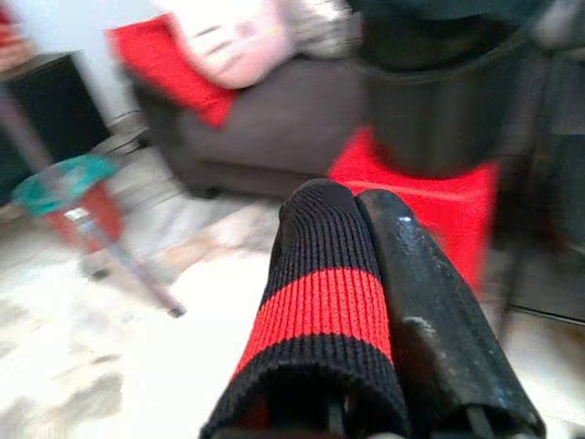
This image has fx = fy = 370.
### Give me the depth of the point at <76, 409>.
~34.1 inches

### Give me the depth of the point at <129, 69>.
~40.5 inches

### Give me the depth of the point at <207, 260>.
~46.5 inches

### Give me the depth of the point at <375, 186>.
~26.5 inches

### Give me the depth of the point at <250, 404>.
~2.5 inches

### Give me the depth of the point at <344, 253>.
~2.4 inches

